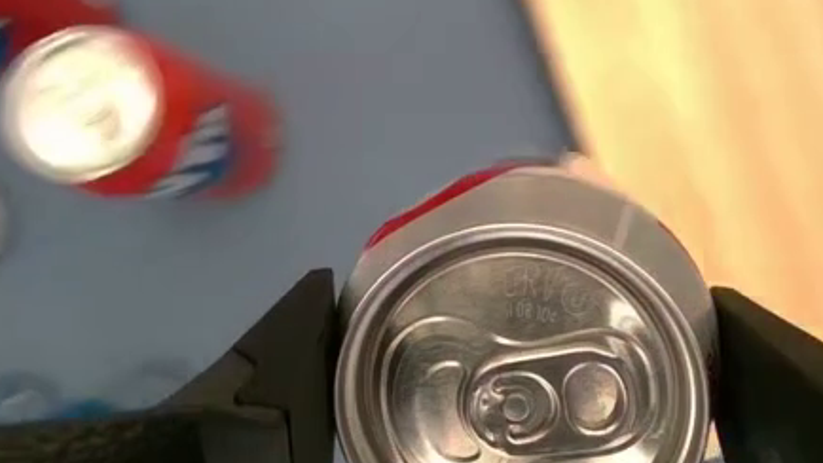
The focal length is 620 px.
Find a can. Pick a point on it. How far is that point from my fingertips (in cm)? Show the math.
Where the fingertips would meet: at (539, 320), depth ≈ 10.9 cm
Can: at (528, 348), depth ≈ 8.8 cm
Ahead = object depth − fingertip depth = 8.8 − 10.9 = -2.1 cm
Right of the fingertips ≈ -0.4 cm
Down from the fingertips ≈ 0.0 cm
Distance = √(ahead² + right² + down²) = √((-2.1)² + (-0.4)² + 0.0²) = 2.1 cm
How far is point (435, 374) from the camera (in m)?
0.089
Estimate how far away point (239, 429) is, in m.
0.051
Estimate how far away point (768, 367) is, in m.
0.078
